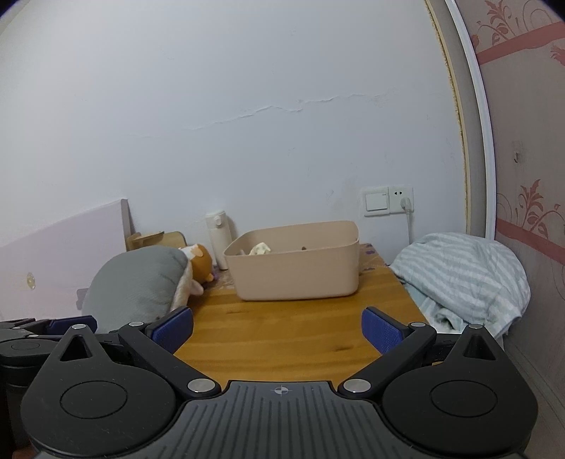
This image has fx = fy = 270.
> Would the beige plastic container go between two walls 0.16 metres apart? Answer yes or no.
No
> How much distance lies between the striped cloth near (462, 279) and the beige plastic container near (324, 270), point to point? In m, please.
Approx. 0.325 metres
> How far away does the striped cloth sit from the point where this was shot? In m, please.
Approx. 0.490 metres
